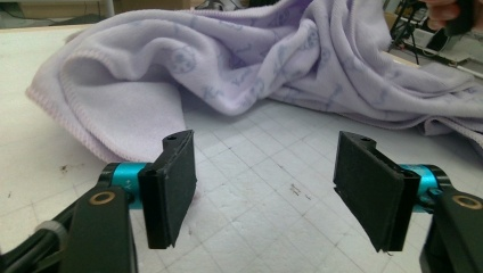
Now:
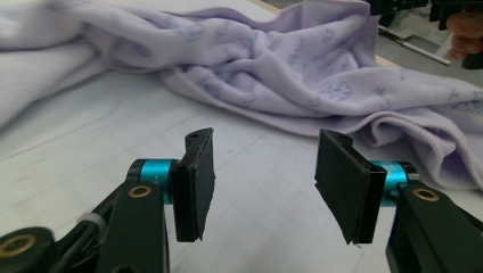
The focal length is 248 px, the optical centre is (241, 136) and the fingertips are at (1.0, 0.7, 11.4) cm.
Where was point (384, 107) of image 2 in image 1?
[437, 112]
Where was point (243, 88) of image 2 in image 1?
[324, 92]
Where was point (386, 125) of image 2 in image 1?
[439, 123]
